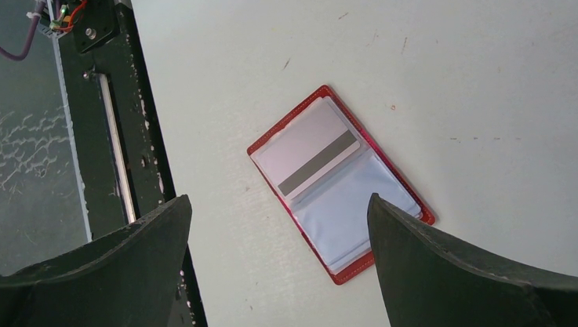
I'd like the distance from the camera to the surface at 405,245. (in inches) A rough figure will do. Spell it out. -> Four inches.
What's the camera depth reading for the surface at 1,71? (in inches) A rough figure will do. Spell it out. -> Twenty inches.
Tell me the distance from the camera to the surface at 96,154. (in inches) A rough figure will do. Spell it out. -> Seventeen inches.
Would you say the surface at 415,132 is behind the surface at 247,47, depth-wise, from the camera's view? -> No.
Find the distance between the surface at 408,104 and the camera. (in inches) A rough figure will do. Spell it out. -> Twelve inches.
How far does the surface at 67,208 lie from the point of view of this shot? (in inches) A rough figure will do. Spell it out. -> Seventeen inches.
How far does the surface at 1,71 sit from the surface at 67,208? (in inches) A rough figure will do. Spell it out. -> Eleven inches.
